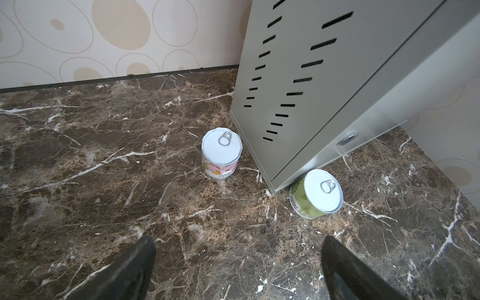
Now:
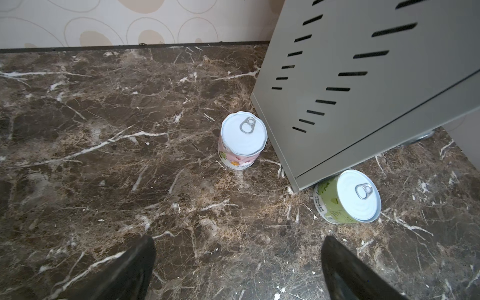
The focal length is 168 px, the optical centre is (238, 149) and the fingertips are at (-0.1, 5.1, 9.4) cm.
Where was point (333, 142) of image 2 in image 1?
[292, 146]
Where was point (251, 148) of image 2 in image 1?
[228, 158]
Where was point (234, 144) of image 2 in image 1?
[214, 156]
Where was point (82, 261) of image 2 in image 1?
[81, 272]
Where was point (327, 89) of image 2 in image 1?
[287, 94]
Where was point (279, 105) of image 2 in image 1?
[251, 119]
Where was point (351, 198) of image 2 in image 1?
[317, 194]
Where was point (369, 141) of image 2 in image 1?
[320, 137]
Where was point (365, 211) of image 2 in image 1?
[329, 204]
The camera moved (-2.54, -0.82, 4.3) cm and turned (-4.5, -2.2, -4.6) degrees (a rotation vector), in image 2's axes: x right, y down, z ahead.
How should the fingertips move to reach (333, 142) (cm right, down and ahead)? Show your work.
Same point in image 1: (292, 146)
Lens distortion: small
Without the rotation = (292, 146) rotated by (4.5, 2.2, 4.6) degrees = (300, 137)
Shift in x = 300 - 333 = -33 px
Pixels from centre = 300 - 238 = 62 px
Depth = (focal length · move right - pixels from centre · move ahead) / shift = (168 · (-2.54) - 62 · 4.3) / (-33) = (-426.72 - 266.6) / (-33) = -693.32 / (-33) = 21.0 cm
Right of the camera = (x - centre x) · depth / focal length = (333 - 238) · 21.0 / 168 = 11.9 cm
Down from the camera = (y - centre y) · depth / focal length = (142 - 149) · 21.0 / 168 = -0.9 cm
From the fingertips = (right, down, depth) - fingertips = (11.9, -0.9, 21.0) - (-0.1, 5.1, 9.4) = (12.0, -6.0, 11.6) cm
Would closing now pinch that exact spot? no
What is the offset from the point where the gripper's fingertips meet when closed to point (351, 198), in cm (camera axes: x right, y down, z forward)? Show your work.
Same point in image 1: (317, 194)
Lens distortion: small
Without the rotation = (317, 194) rotated by (4.5, 2.2, 4.6) degrees = (320, 187)
Shift in x = 320 - 351 = -31 px
Pixels from centre = 320 - 238 = 82 px
Depth = (focal length · move right - pixels from centre · move ahead) / shift = (168 · (-2.54) - 82 · 4.3) / (-31) = (-426.72 - 352.6) / (-31) = -779.32 / (-31) = 25.1 cm
Right of the camera ≈ 16.9 cm
Down from the camera ≈ 6.9 cm
From the fingertips = (right, down, depth) - fingertips = (16.9, 6.9, 25.1) - (-0.1, 5.1, 9.4) = (17.0, 1.8, 15.7) cm
Would closing now pinch that exact spot? no
